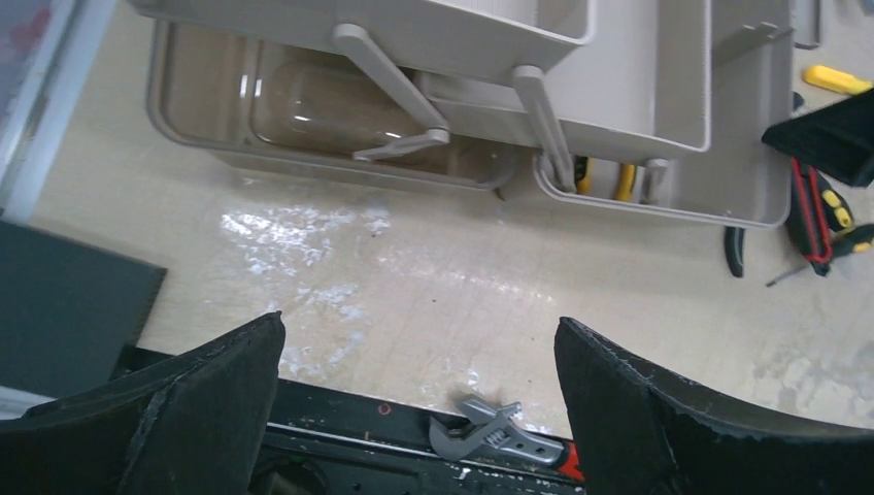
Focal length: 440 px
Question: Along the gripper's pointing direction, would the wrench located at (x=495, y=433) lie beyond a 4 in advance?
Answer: no

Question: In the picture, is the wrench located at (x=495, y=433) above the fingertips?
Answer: No.

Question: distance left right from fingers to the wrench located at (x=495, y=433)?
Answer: Roughly 5.1 cm right.

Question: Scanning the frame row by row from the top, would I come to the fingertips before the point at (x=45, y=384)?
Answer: Yes.

